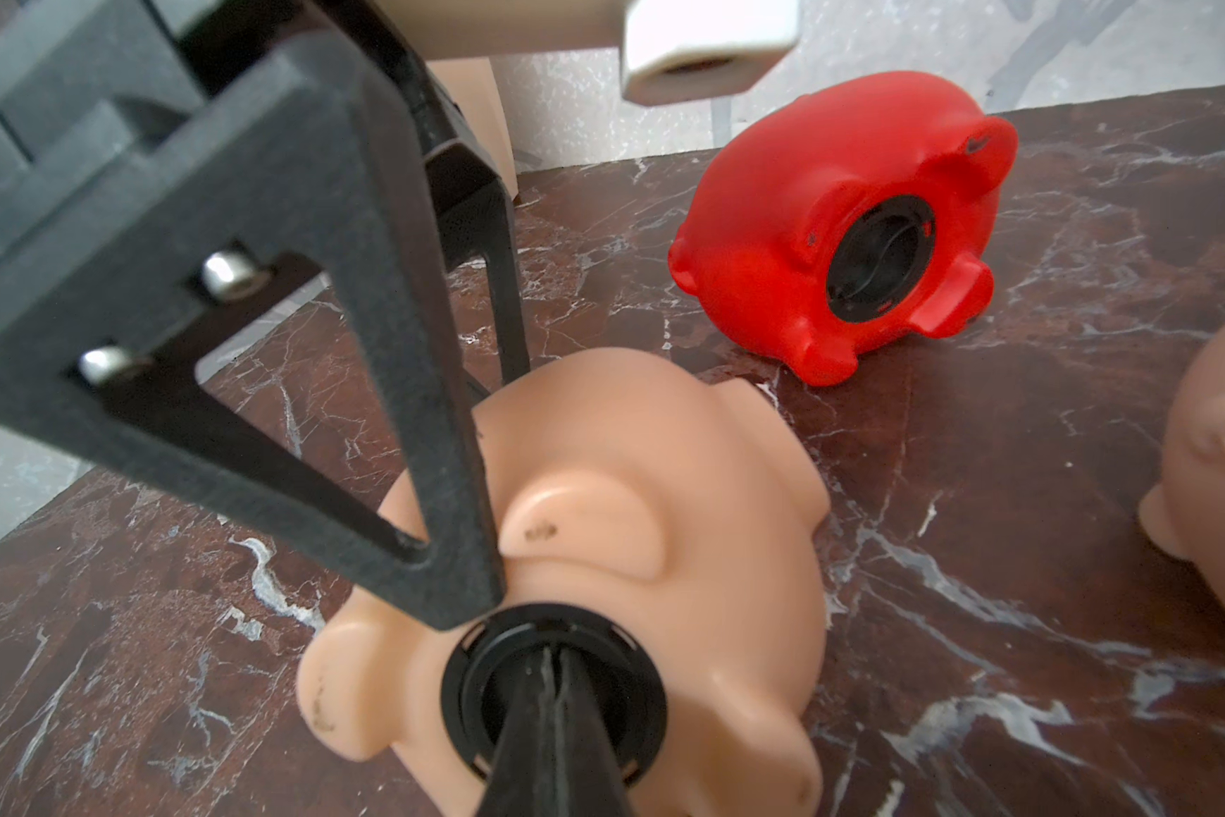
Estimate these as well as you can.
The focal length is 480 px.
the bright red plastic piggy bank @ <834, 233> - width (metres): 0.112
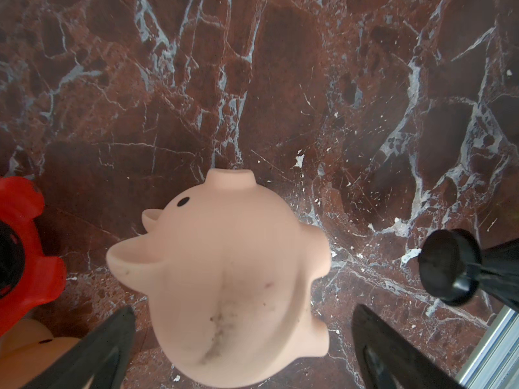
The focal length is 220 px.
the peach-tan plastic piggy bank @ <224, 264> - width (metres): 0.097
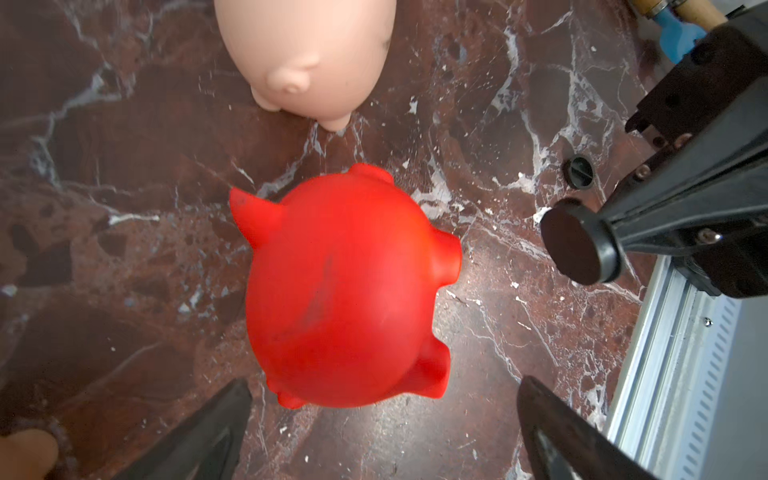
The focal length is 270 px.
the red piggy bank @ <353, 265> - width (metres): 0.097
